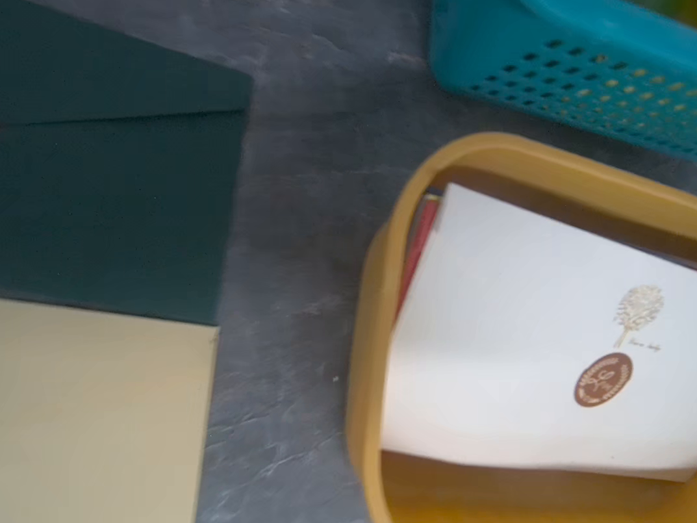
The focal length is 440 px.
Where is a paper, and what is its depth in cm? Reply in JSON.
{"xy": [576, 353], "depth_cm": 19.4}
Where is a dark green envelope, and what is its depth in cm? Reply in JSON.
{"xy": [87, 212], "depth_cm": 17.9}
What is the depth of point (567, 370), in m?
0.197
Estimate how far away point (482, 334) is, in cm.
18.0
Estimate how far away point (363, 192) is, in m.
0.217
